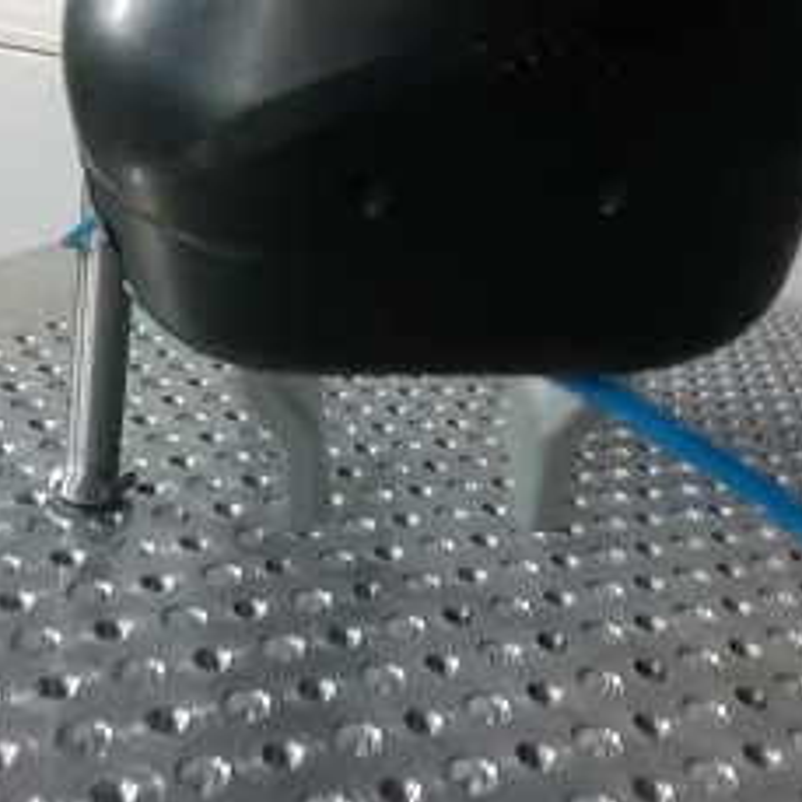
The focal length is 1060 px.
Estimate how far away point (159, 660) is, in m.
0.192
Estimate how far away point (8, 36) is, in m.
1.195
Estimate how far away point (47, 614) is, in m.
0.200
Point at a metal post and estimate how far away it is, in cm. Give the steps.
Position in the image: (92, 481)
Edge pixels: (91, 239), (91, 506)
Apparent size = 506 - 239 = 267 px
True size: about 6.0 cm
Distance from the camera = focal length * true size / apparent size = 1060 * 6.0 / 267 = 23.8 cm
